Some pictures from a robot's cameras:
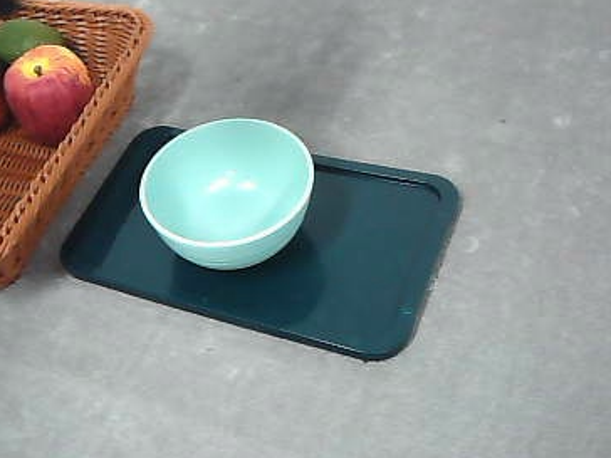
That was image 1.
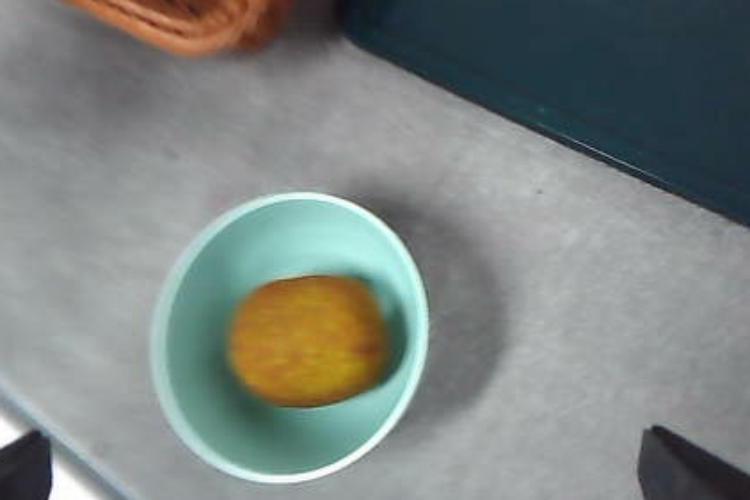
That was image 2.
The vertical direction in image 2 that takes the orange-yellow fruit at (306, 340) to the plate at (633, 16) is up.
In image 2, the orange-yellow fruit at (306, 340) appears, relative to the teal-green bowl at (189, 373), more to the right.
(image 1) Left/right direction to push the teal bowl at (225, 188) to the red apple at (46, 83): left.
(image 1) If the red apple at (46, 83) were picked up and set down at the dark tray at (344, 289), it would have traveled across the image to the right.
